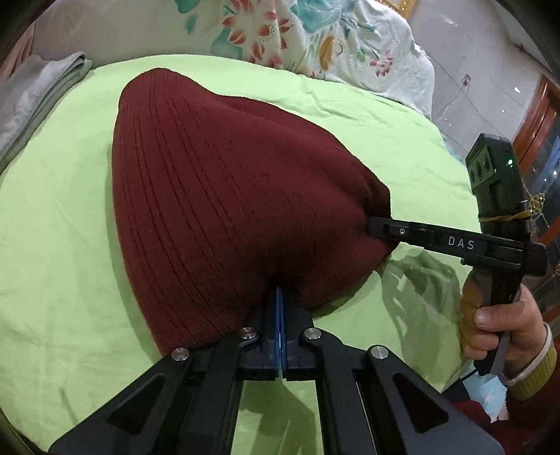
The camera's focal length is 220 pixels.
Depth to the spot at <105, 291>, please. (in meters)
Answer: The distance from the camera to the spot at <105, 291> is 0.105 meters.
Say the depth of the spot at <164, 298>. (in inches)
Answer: Looking through the camera, the spot at <164, 298> is about 3.0 inches away.
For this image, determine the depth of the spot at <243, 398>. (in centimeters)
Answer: From the lens, the spot at <243, 398> is about 9.8 centimeters away.
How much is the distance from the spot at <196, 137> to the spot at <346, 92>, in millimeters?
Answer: The spot at <196, 137> and the spot at <346, 92> sit about 576 millimeters from each other.
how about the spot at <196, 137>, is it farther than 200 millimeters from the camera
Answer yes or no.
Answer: No.
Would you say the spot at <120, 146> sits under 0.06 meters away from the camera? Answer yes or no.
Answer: No.
